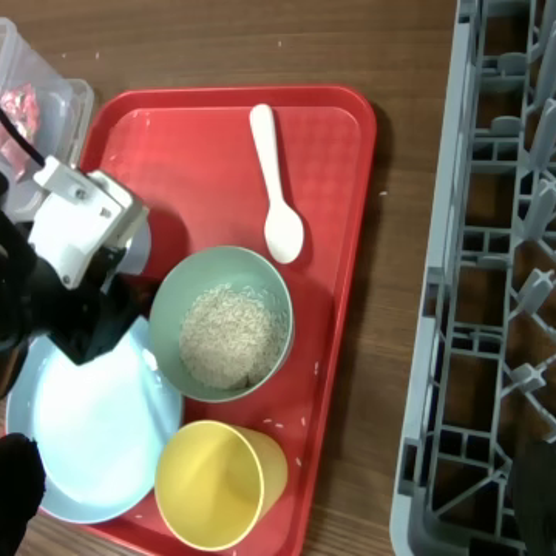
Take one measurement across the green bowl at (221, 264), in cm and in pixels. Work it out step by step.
Real size: about 11.8 cm
Opposite edges: (221, 247), (221, 400)
Apparent size = 400 - 247 = 153 px
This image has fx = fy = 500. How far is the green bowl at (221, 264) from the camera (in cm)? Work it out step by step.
Distance from the camera = focal length * real size / apparent size = 500 * 11.8 / 153 = 38.6 cm
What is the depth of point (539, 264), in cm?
34.7
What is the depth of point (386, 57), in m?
0.440
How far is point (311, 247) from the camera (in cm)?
41.5
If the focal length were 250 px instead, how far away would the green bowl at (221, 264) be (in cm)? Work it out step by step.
Distance from the camera = focal length * real size / apparent size = 250 * 11.8 / 153 = 19.3 cm
